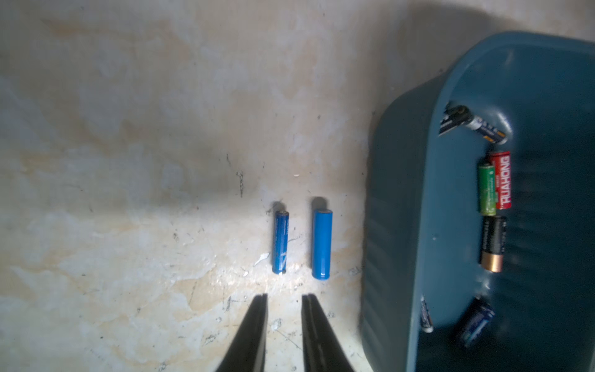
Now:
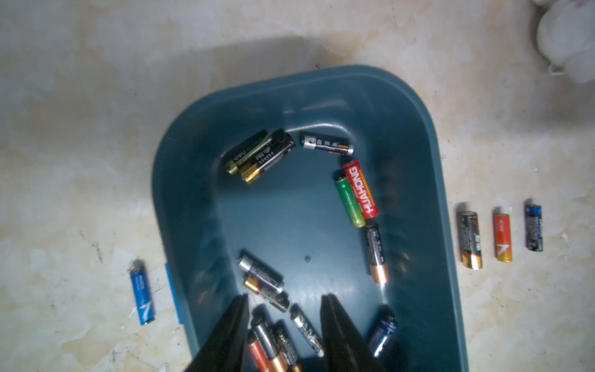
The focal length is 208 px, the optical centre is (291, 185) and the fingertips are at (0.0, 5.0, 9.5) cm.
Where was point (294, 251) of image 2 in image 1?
[427, 226]
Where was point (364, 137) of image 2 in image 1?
[521, 130]
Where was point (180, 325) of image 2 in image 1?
[312, 279]
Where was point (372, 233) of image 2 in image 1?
[502, 224]
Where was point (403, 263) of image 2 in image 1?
[517, 258]
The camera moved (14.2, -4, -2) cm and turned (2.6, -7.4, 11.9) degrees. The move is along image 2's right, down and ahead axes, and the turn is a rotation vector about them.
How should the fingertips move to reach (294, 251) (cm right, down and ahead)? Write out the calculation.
Same point in image 1: (427, 226)
Lens distortion: small
Without the rotation = (427, 226) rotated by (-2.6, 7.4, -11.9) degrees = (478, 205)
Parallax in x = 478 - 294 = 184 px
Pixels from centre = 478 - 291 = 187 px
Depth = (focal length · move right - pixels from centre · move ahead) / parallax = (208 · 14.2 - 187 · (-2)) / 184 = (2953.6 - (-374)) / 184 = 3327.6 / 184 = 18.1 cm
Right of the camera ≈ 0.3 cm
Down from the camera ≈ 5.3 cm
Offset = (right, down, depth) - fingertips = (0.3, 5.3, 18.1) - (0.0, 5.0, 9.5) = (0.3, 0.3, 8.6) cm
Between the fingers? no
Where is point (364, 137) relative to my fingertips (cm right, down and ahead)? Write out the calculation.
Same point in image 1: (521, 130)
Lens distortion: small
Without the rotation = (521, 130) rotated by (-2.6, 7.4, -11.9) degrees = (566, 76)
Parallax in x = 566 - 364 = 202 px
Pixels from centre = 566 - 291 = 275 px
Depth = (focal length · move right - pixels from centre · move ahead) / parallax = (208 · 14.2 - 275 · (-2)) / 202 = (2953.6 - (-550)) / 202 = 3503.6 / 202 = 17.3 cm
Right of the camera ≈ 6.1 cm
Down from the camera ≈ -3.8 cm
Offset = (right, down, depth) - fingertips = (6.1, -3.8, 17.3) - (0.0, 5.0, 9.5) = (6.1, -8.8, 7.8) cm
Between the fingers? no
